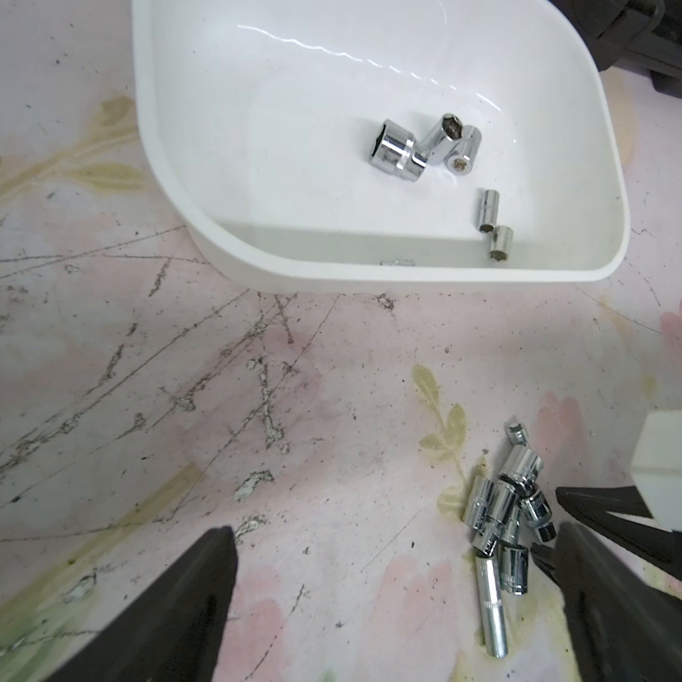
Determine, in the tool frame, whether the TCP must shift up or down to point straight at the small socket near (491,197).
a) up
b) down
a) up
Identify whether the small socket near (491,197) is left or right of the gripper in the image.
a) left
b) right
b) right
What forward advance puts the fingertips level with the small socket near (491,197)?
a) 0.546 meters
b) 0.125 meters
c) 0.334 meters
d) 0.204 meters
d) 0.204 meters
